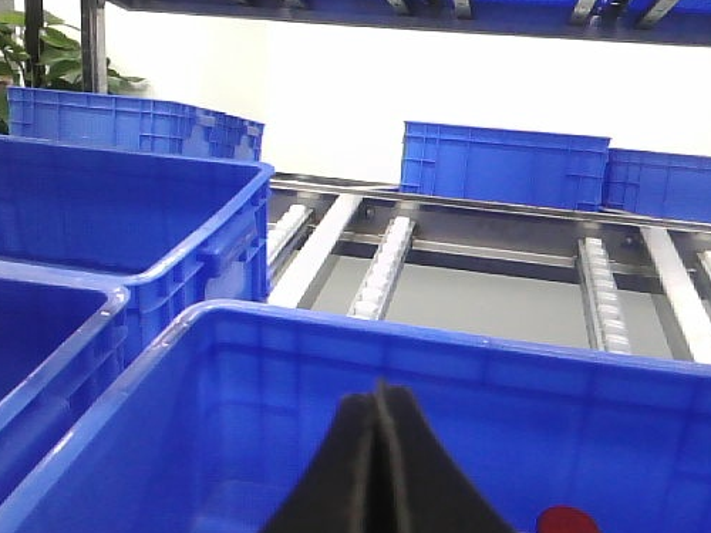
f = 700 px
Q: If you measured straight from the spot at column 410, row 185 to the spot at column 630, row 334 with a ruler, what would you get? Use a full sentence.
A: Measured in 3D, the distance from the spot at column 410, row 185 to the spot at column 630, row 334 is 71.3 cm.
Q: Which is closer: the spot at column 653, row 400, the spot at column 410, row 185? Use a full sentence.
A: Comparing the spot at column 653, row 400 with the spot at column 410, row 185, the nearer to the camera is the spot at column 653, row 400.
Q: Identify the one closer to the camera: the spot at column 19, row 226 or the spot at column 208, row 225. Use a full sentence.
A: From the camera's viewpoint, the closer of the spot at column 19, row 226 and the spot at column 208, row 225 is the spot at column 208, row 225.
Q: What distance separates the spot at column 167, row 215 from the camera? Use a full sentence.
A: Along the camera's viewing axis, the spot at column 167, row 215 is 86.2 cm out.
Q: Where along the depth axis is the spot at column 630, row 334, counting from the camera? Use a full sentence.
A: The camera is separated from the spot at column 630, row 334 by 90.9 cm.
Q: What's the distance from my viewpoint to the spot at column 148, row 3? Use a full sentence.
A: The spot at column 148, row 3 has a depth from the camera of 219.6 cm.
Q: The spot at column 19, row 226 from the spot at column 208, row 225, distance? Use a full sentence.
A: The actual distance between the spot at column 19, row 226 and the spot at column 208, row 225 is close to 40.1 cm.
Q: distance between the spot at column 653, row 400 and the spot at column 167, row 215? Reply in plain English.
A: Straight-line distance, the spot at column 653, row 400 to the spot at column 167, row 215: 60.3 cm.
